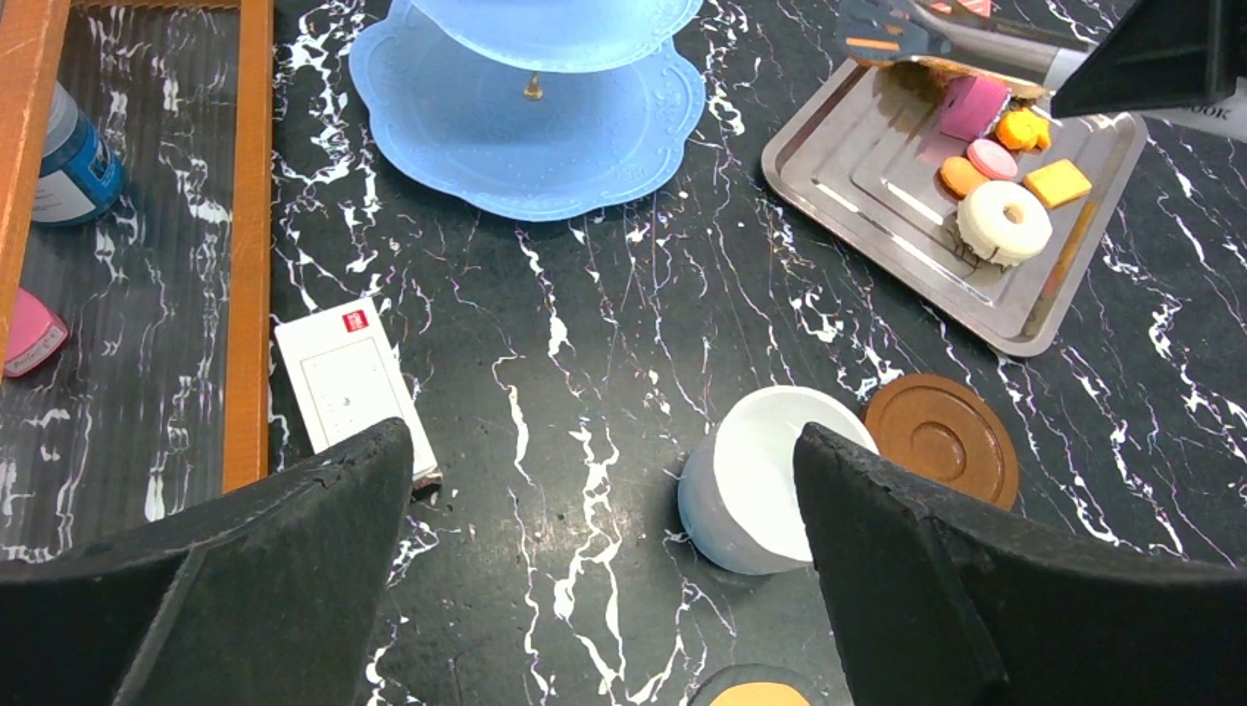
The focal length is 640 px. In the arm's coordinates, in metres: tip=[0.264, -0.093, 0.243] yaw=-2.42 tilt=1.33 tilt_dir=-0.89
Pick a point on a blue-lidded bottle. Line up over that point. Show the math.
Blue-lidded bottle: at (80, 168)
Where the gripper would land: (536, 568)
Gap right in the picture ≈ -0.270 m
Gap up in the picture ≈ 0.203 m
Picture right, in the arm's axes = (cos(yaw), sin(yaw)) = (cos(-2.42), sin(-2.42)) = (-0.751, -0.661)
Picture up, in the arm's axes = (-sin(yaw), cos(yaw)) = (0.661, -0.751)
Move = gap right * picture right + gap up * picture up = -0.270 * (-0.751, -0.661) + 0.203 * (0.661, -0.751) = (0.337, 0.026) m
Target = tip + move = (0.264, -0.093) + (0.337, 0.026) = (0.601, -0.067) m
Distance to move = sqrt(0.337^2 + 0.026^2) = 0.338 m
Lined up already (within 0.02 m)? 0.338 >= 0.02, so no
